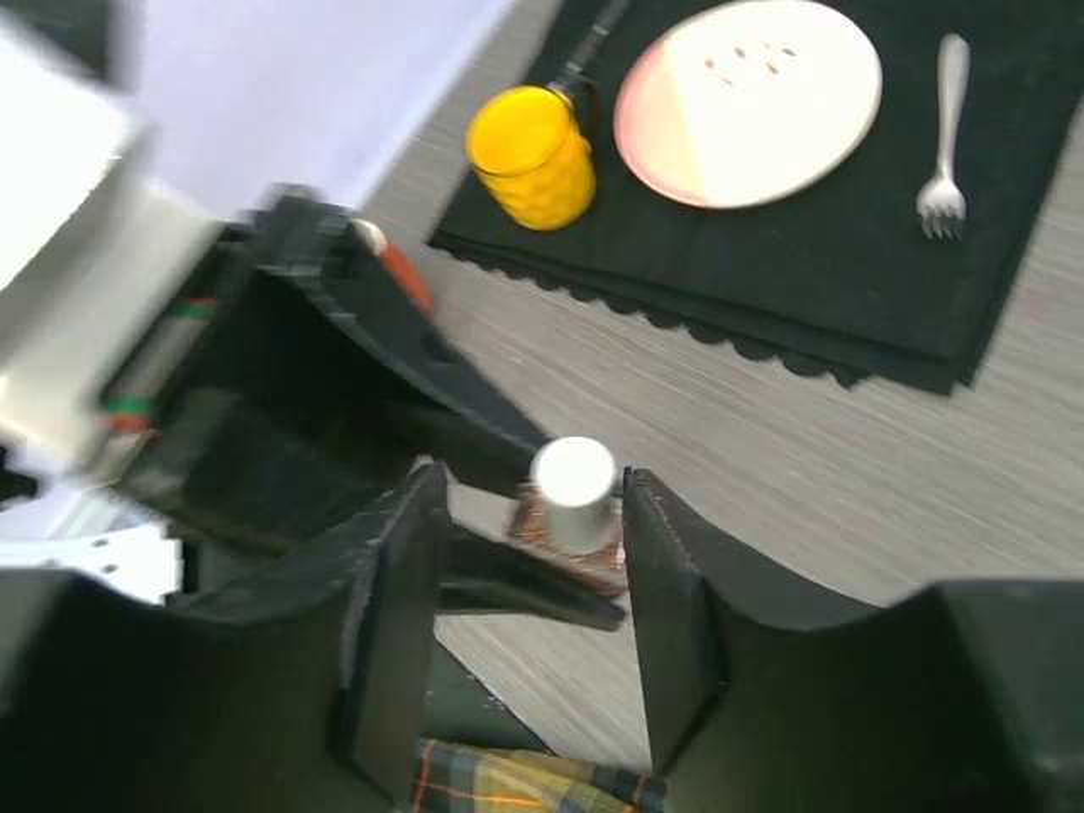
Determine whether the cup @ (x=530, y=156) is narrower than 20 cm. Yes or no?
Answer:
yes
What is the true 3D distance from the cap @ (x=573, y=475) to the fork @ (x=944, y=153)? Use centimeters.
Answer:
Close to 48.8 cm.
Determine the distance from the plate @ (x=749, y=102) to the cup @ (x=530, y=156). Use centimeters.
Answer:
Straight line: 19.3 cm.
